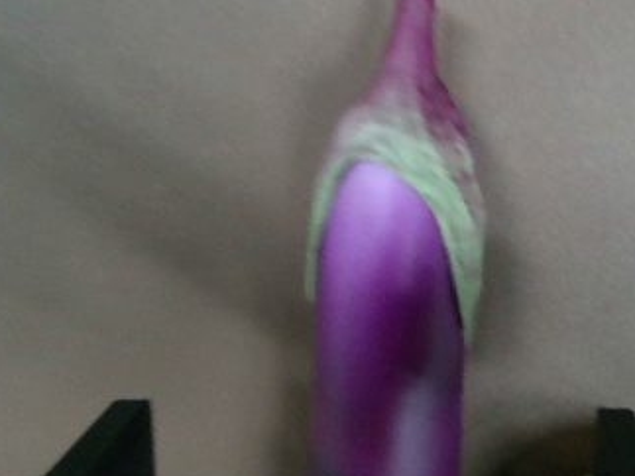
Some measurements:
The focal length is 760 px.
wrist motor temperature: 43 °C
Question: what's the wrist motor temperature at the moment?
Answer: the wrist motor is at 43 °c.

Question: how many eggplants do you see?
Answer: there's just one eggplant.

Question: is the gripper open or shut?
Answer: it's open

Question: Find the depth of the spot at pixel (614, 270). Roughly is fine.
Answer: around 0.18 meters

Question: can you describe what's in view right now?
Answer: a shiny purple eggplant with a green cap and a purplish stem lies on a plain beige-grey surface. dark gripper tips poke in at the lower left and lower right, and there's a brownish dark patch near the bottom right. the picture is a bit blurry.

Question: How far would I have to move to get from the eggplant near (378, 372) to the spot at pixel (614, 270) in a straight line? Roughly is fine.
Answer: around 0.07 meters

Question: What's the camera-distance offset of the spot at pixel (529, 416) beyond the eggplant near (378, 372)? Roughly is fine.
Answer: around 0.04 meters

